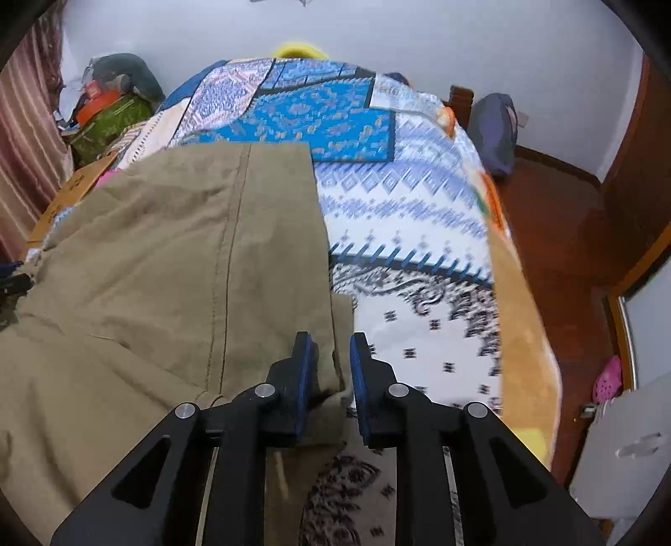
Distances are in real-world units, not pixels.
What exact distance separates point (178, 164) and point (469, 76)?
1409 mm

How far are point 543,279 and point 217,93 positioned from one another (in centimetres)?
118.2

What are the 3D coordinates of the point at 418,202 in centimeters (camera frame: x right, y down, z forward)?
(6.7, -5.7, 18.0)

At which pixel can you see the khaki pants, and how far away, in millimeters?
(176, 252), 152 millimeters

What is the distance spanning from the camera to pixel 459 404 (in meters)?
0.112

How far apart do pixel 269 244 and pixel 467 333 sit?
132mm

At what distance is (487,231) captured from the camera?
0.177 metres

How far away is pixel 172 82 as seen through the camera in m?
1.004

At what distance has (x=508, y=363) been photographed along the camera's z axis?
12.6 cm

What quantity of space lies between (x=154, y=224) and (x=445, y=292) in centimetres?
21.3

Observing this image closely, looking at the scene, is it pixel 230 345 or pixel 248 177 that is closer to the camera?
pixel 230 345

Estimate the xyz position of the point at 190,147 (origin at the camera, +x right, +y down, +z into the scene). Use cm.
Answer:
(-14.1, -13.5, 21.4)

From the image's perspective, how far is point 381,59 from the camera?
35.58 inches

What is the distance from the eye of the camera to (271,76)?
0.417 meters

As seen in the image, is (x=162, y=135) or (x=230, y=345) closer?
(x=230, y=345)

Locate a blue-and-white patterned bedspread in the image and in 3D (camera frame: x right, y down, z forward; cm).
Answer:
(403, 202), at (5.6, -5.7, 18.2)

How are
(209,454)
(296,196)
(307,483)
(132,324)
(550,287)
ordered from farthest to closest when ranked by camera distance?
(550,287), (296,196), (132,324), (307,483), (209,454)

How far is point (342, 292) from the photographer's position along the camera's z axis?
0.153 meters

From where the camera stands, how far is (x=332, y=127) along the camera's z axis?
0.262 metres
